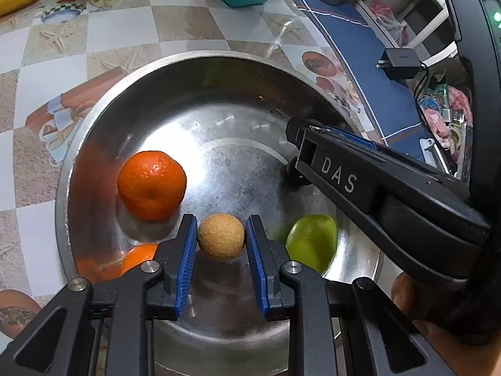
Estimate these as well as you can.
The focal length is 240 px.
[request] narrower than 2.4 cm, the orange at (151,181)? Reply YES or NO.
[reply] NO
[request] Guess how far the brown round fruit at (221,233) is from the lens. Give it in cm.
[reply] 11.3 cm
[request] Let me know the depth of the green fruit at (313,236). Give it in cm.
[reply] 13.9 cm
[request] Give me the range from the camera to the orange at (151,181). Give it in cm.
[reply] 12.2 cm
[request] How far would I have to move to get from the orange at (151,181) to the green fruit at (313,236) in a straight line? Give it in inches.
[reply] 4.1 in
